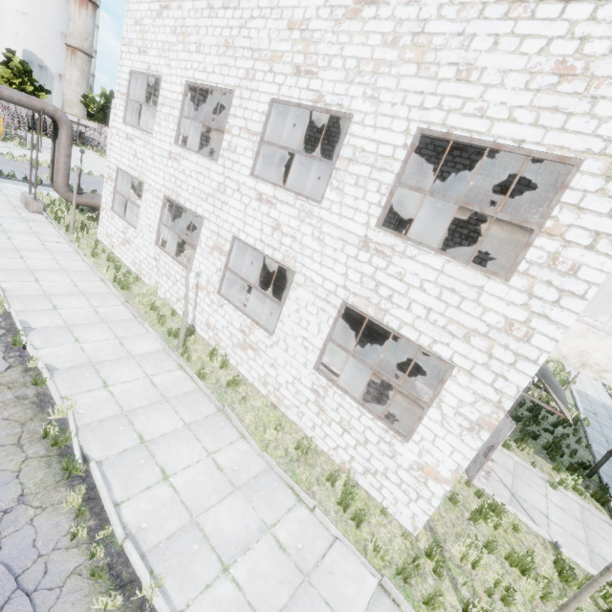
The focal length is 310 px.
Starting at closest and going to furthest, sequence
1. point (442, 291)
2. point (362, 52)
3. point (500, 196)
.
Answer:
point (442, 291) < point (362, 52) < point (500, 196)

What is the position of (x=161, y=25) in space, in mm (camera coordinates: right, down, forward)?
(-5389, -10440, 11383)

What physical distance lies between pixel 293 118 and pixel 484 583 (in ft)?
74.0

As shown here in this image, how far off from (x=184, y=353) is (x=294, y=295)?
4017 millimetres

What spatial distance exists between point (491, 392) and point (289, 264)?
555 cm

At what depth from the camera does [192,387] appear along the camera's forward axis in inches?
339

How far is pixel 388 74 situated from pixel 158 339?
31.2 feet

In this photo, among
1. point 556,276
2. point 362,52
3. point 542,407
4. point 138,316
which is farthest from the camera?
point 542,407

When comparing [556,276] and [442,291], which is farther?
[442,291]

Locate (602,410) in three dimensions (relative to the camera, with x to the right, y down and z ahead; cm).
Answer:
(1947, 687, 2006)

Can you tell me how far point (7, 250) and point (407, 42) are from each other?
49.1ft

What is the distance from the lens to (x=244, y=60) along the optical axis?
8.99 metres

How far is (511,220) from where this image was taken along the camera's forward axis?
5445 mm

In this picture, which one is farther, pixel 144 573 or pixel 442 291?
pixel 442 291

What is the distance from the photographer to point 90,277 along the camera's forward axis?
39.7ft

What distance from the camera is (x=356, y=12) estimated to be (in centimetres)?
686

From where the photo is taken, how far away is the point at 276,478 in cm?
695

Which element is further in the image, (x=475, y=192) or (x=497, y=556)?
(x=475, y=192)

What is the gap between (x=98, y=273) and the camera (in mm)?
12391

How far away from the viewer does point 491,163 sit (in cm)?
1334

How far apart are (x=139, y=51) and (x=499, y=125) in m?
14.3

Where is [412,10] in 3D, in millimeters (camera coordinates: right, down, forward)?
(2142, -5927, 6148)

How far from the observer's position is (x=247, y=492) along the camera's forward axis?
640 cm
